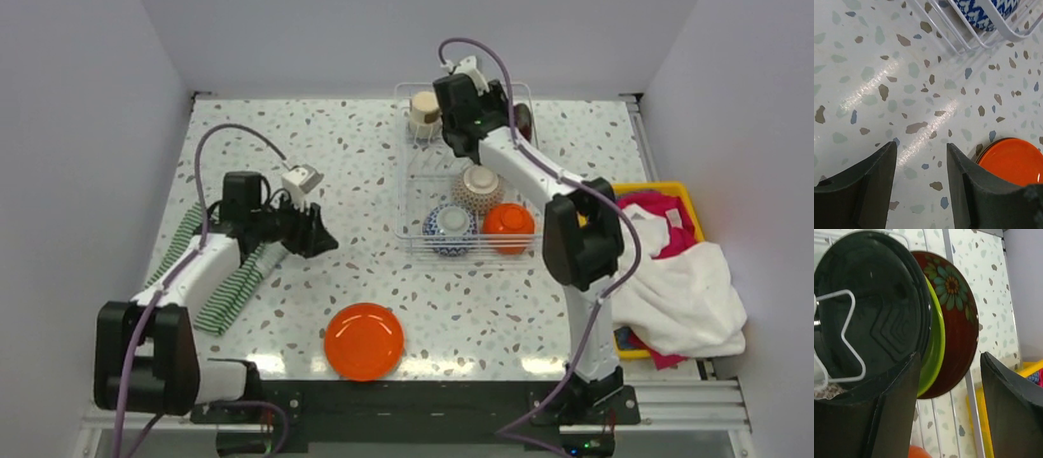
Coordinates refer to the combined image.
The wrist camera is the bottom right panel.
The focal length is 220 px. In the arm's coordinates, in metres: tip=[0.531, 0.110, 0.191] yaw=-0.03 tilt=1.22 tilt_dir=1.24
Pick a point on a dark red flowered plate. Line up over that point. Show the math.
Dark red flowered plate: at (958, 305)
Going straight down, the gripper lands at: (868, 368)
Gap right in the image ≈ 0.030 m
Gap up in the image ≈ 0.051 m
Image right, in the arm's axes = (cos(yaw), sin(yaw)) = (cos(-0.03), sin(-0.03)) = (1.000, -0.030)
Image up, in the arm's axes = (-sin(yaw), cos(yaw)) = (0.030, 1.000)
Move = gap right * image right + gap up * image up = 0.030 * (1.000, -0.030) + 0.051 * (0.030, 1.000) = (0.032, 0.050) m
New position = tip + move = (0.531, 0.110) + (0.032, 0.050) = (0.563, 0.160) m
Distance to move = sqrt(0.032^2 + 0.050^2) = 0.059 m
Lined up to begin with (within 0.02 m)? 0.059 >= 0.02, so no
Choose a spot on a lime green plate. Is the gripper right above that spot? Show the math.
Lime green plate: at (938, 339)
Going straight down, the gripper lands at: (868, 368)
Gap right in the image ≈ 0.011 m
Gap up in the image ≈ 0.017 m
Image right, in the arm's axes = (cos(yaw), sin(yaw)) = (cos(-0.03), sin(-0.03)) = (1.000, -0.030)
Image up, in the arm's axes = (-sin(yaw), cos(yaw)) = (0.030, 1.000)
Move = gap right * image right + gap up * image up = 0.011 * (1.000, -0.030) + 0.017 * (0.030, 1.000) = (0.012, 0.017) m
New position = tip + move = (0.531, 0.110) + (0.012, 0.017) = (0.543, 0.127) m
Distance to move = sqrt(0.012^2 + 0.017^2) = 0.021 m
Lined up (within 0.02 m)? 0.021 >= 0.02, so no
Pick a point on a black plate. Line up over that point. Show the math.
Black plate: at (871, 311)
Going straight down, the gripper lands at: (868, 368)
Gap right in the image ≈ -0.033 m
Gap up in the image ≈ 0.045 m
Image right, in the arm's axes = (cos(yaw), sin(yaw)) = (cos(-0.03), sin(-0.03)) = (1.000, -0.030)
Image up, in the arm's axes = (-sin(yaw), cos(yaw)) = (0.030, 1.000)
Move = gap right * image right + gap up * image up = -0.033 * (1.000, -0.030) + 0.045 * (0.030, 1.000) = (-0.032, 0.046) m
New position = tip + move = (0.531, 0.110) + (-0.032, 0.046) = (0.499, 0.156) m
Distance to move = sqrt((-0.032)^2 + 0.046^2) = 0.056 m
Lined up to begin with (within 0.02 m)? 0.056 >= 0.02, so no
